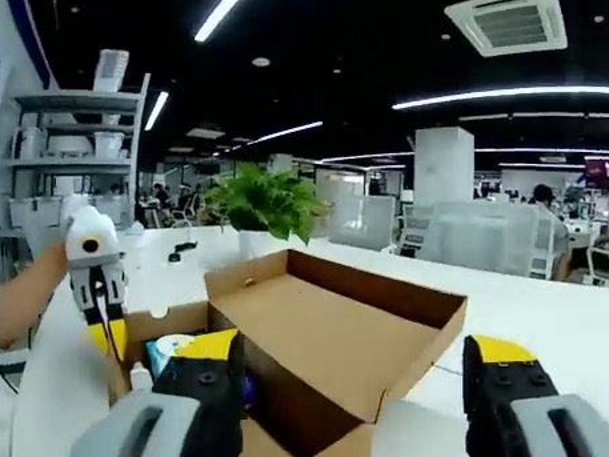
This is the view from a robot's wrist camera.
Tell me if the spot at pixel (409, 227) is beyond 200 cm from the camera.
Yep.
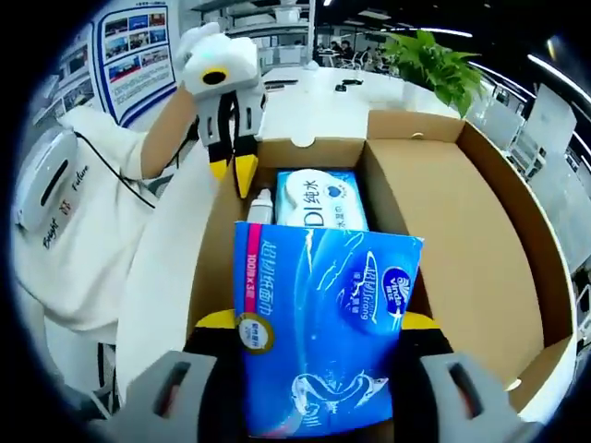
Tell me if the spot at pixel (268, 330) is beyond 16 cm from the camera.
Nope.
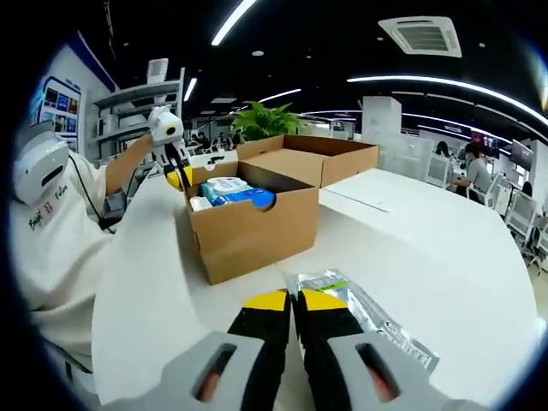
Tell me if the spot at pixel (415, 144) is beyond 36 cm from the camera.
Yep.
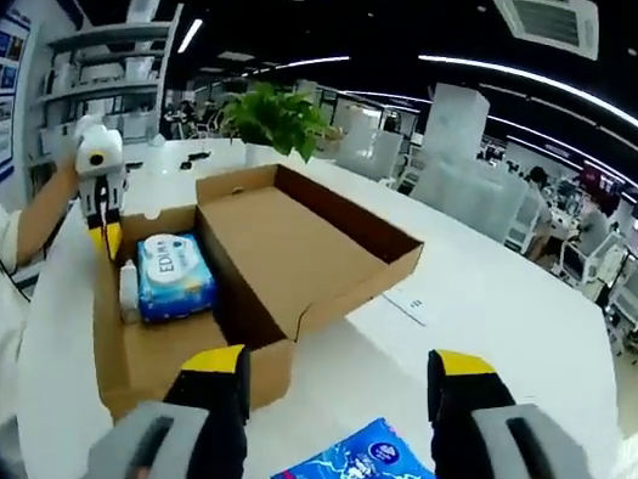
Tell me if the spot at pixel (400, 127) is beyond 300 cm from the camera.
Yep.
